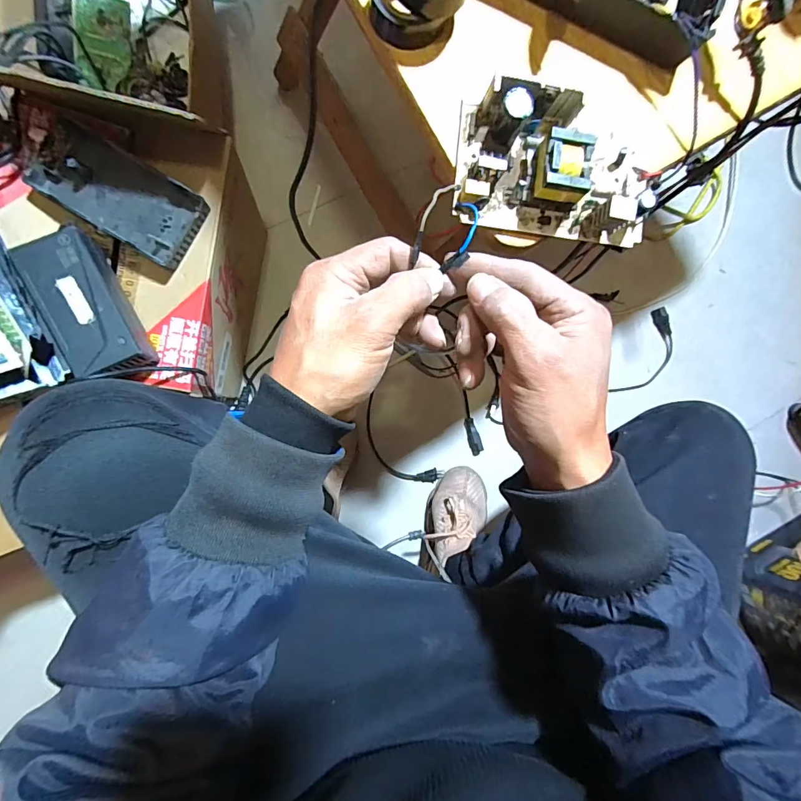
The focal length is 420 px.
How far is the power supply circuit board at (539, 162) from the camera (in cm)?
25.4
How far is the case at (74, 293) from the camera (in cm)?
46.2
